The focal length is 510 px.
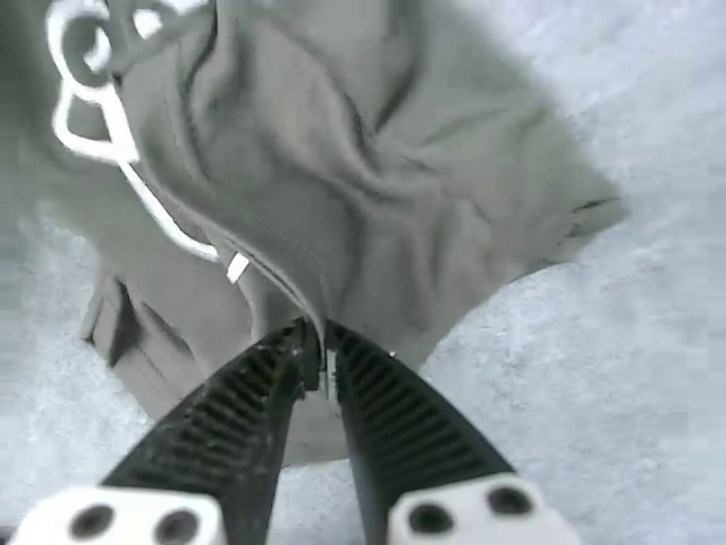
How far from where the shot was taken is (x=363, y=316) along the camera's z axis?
21.0 centimetres

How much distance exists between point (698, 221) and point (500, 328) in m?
0.085

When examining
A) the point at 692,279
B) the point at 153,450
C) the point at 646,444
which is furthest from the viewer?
the point at 646,444

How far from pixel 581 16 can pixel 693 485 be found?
0.756 ft

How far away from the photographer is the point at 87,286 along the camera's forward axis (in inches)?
8.59

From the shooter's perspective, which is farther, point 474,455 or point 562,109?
point 562,109

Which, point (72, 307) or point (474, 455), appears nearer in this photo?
point (474, 455)

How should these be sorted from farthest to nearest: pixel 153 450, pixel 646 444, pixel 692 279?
pixel 646 444 → pixel 692 279 → pixel 153 450

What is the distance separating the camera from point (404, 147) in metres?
0.186

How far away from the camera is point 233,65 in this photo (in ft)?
0.585

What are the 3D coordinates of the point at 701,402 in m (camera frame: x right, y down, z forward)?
(0.157, 0.062, 0.235)

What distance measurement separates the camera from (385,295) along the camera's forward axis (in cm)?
20.8

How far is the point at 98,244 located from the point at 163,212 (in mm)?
30

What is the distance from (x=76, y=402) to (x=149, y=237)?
9.8 cm

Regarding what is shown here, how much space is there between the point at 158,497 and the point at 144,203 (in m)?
0.153

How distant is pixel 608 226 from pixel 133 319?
0.200m

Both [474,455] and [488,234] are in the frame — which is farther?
[488,234]

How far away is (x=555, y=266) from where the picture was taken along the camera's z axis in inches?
8.21

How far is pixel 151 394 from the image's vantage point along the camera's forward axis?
0.237 meters

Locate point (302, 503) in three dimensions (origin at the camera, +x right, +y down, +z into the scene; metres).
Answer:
(-0.028, 0.123, 0.268)

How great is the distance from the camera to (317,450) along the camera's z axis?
246 mm

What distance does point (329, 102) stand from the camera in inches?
7.11

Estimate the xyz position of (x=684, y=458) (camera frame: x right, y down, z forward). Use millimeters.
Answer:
(158, 93, 249)
